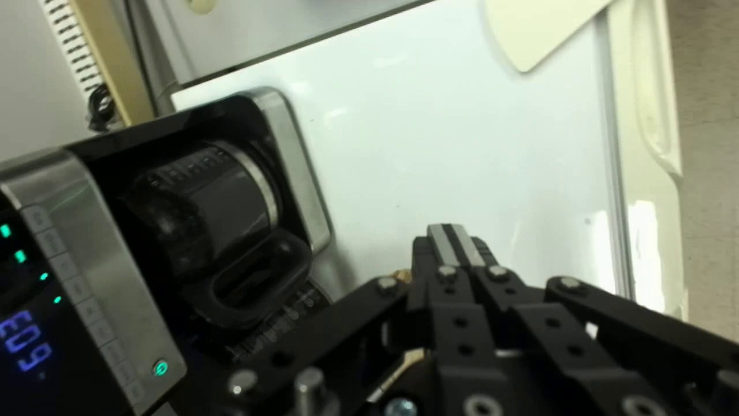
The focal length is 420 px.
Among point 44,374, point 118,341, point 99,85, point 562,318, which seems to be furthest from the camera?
point 99,85

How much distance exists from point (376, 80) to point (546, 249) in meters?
0.227

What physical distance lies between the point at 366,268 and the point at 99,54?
46.3 centimetres

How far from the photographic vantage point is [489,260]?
5.57 inches

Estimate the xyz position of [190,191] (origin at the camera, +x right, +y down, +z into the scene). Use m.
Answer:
(-0.158, -0.016, 0.374)

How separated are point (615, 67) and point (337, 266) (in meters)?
0.350

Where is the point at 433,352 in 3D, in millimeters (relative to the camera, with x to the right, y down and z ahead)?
(14, 32, 94)

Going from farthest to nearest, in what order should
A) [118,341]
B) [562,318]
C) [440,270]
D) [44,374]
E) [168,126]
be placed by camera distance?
[168,126] → [118,341] → [44,374] → [440,270] → [562,318]

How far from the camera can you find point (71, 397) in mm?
258

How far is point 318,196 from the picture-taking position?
491 millimetres

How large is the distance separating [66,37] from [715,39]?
3.998ft

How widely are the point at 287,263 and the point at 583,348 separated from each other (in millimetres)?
352

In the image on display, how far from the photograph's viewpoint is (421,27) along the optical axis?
1.217 ft

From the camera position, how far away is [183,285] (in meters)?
0.351

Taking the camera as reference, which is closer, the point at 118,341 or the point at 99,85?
the point at 118,341

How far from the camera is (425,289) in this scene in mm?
126

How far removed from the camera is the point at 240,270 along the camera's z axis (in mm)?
392

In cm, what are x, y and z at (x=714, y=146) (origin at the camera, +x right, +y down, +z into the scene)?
(80.7, -14.8, 99.4)

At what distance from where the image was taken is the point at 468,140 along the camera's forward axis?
1.278ft

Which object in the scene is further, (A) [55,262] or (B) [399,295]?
(A) [55,262]

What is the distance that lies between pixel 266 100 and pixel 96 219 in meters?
0.208

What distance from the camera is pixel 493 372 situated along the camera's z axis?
0.264ft

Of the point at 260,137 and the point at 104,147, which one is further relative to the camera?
the point at 260,137
